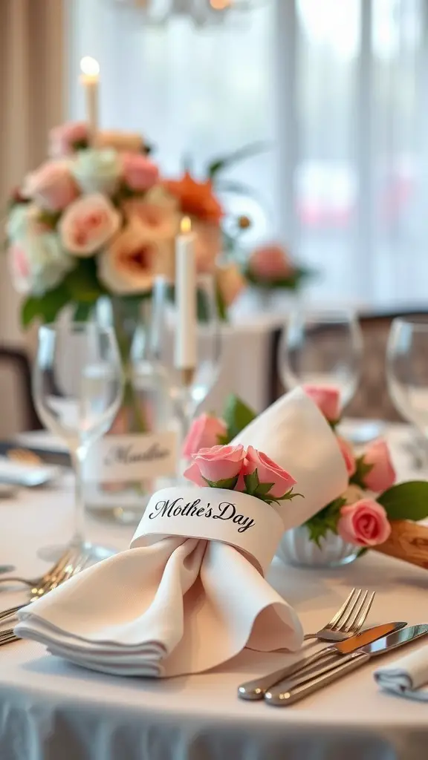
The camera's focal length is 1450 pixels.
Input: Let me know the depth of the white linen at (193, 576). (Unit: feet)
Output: Close to 3.3 feet.
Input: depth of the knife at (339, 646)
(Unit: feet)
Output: That's 3.2 feet.
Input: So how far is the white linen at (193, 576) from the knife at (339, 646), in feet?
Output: approx 0.4 feet
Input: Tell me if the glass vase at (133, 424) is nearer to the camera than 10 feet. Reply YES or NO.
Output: YES.
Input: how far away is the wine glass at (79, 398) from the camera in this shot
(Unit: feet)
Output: About 4.1 feet from the camera.
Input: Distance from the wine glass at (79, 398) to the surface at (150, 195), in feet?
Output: Straight line: 1.0 feet.
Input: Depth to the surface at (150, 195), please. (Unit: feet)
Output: 4.8 feet.
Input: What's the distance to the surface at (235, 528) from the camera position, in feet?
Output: Estimated at 3.3 feet.
